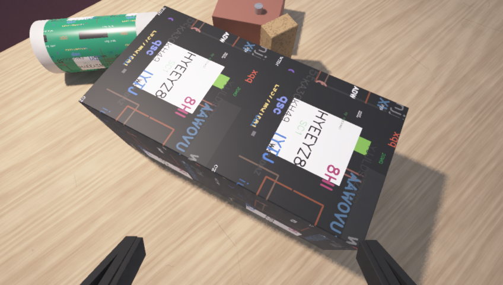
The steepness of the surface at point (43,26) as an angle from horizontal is 5°.
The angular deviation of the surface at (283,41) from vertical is 0°.
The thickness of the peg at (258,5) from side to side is 1.0 centimetres.
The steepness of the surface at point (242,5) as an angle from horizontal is 0°.
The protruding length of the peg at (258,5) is 0.9 centimetres.
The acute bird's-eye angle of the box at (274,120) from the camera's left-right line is 28°.
